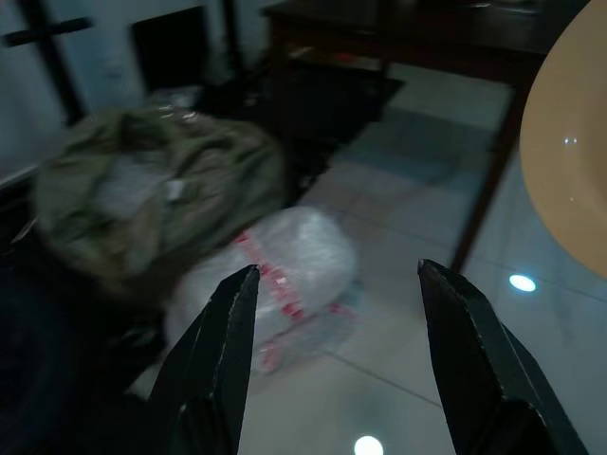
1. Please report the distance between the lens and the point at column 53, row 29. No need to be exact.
110cm
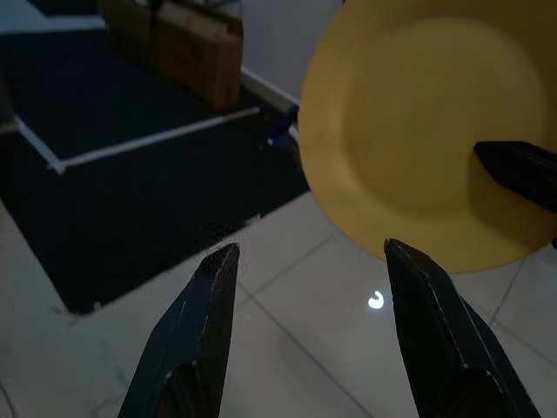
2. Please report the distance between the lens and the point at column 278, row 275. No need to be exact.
99cm
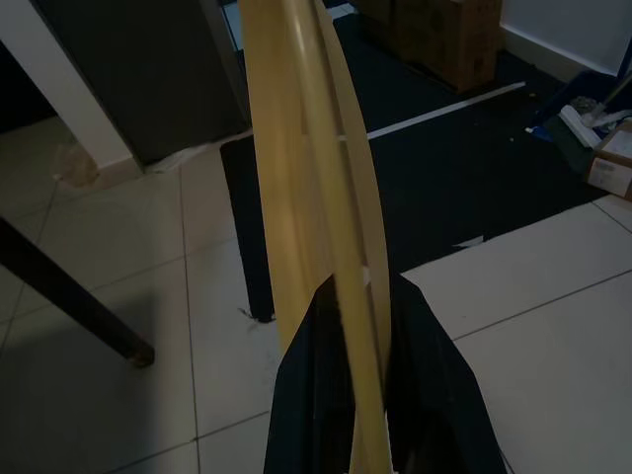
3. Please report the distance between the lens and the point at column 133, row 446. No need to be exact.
81cm
